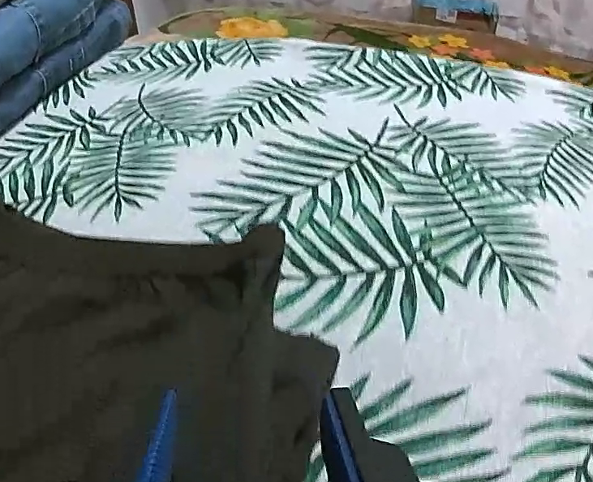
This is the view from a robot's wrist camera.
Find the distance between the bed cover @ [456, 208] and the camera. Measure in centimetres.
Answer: 25.1 cm
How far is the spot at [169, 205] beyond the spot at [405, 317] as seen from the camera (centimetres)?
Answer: 6.2 cm
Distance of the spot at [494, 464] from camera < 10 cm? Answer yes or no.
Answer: no
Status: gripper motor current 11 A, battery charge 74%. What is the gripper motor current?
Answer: The gripper motor current is 11 A.
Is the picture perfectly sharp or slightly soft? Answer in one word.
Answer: Soft
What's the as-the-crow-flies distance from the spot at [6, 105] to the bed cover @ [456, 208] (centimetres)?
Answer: 32.0 cm
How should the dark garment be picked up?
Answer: Pinch a fold of the cloth gently and lift it slowly so it doesn't bunch up or drag.
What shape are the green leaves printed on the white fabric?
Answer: Long and feathery, like palm fronds
